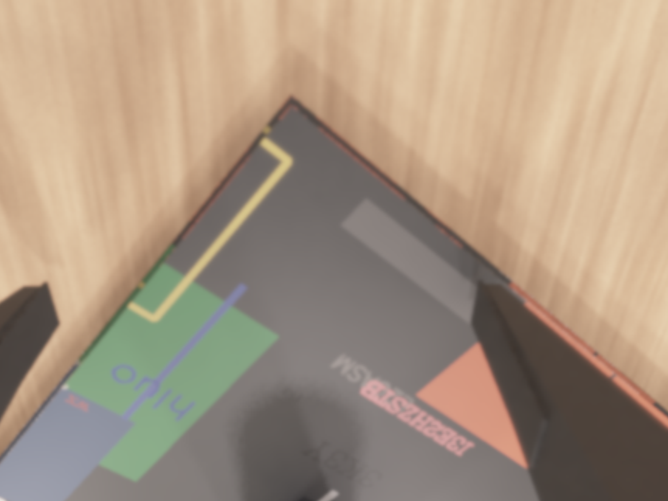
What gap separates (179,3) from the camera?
3.68 inches

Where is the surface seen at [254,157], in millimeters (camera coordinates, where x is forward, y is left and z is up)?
(98, 14, 17)

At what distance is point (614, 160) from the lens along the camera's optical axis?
0.11 m

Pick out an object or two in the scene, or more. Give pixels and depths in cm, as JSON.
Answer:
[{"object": "book", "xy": [282, 385], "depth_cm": 12.4}]

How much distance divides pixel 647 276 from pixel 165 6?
0.12 meters

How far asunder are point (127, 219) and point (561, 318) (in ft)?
0.34

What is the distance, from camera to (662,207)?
12.0cm

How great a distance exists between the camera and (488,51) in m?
0.10

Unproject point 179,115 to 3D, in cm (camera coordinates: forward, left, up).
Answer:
(10.2, 2.9, 2.5)

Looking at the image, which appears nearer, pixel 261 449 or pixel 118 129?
pixel 118 129

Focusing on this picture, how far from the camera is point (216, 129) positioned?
10.4 cm

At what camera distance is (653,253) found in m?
0.12

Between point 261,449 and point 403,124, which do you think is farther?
point 261,449

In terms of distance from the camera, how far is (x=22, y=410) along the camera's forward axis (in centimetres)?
13.3

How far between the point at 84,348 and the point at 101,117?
0.06 metres

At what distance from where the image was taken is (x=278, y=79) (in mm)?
101
